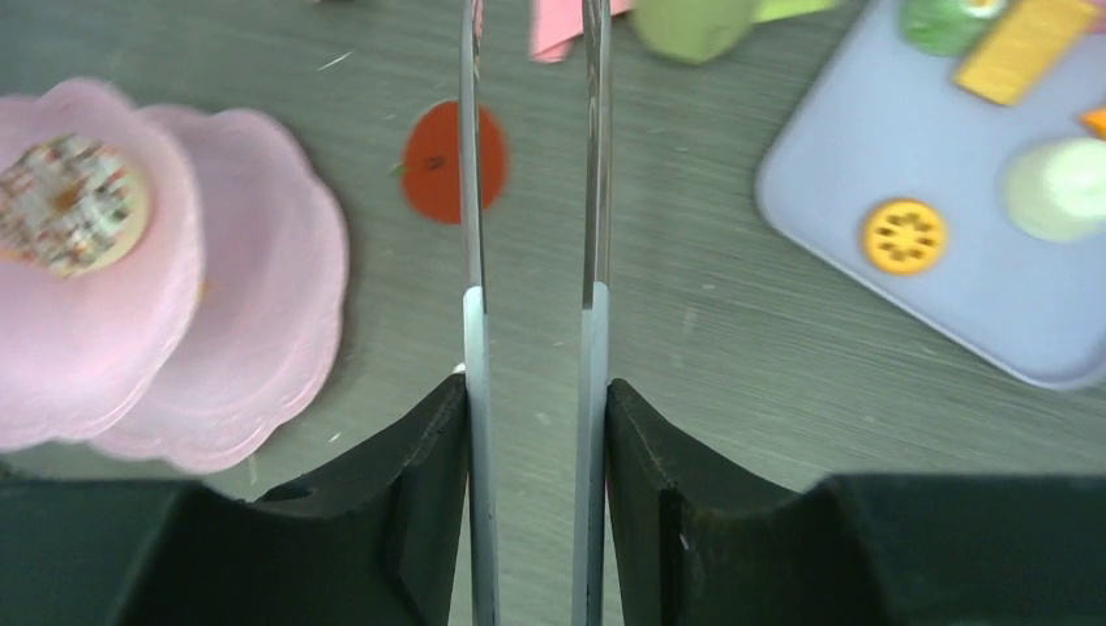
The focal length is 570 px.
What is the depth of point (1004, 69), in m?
0.318
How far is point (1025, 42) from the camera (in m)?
0.308
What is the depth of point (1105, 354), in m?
0.317
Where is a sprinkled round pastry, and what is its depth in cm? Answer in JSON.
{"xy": [72, 202], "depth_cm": 28.3}
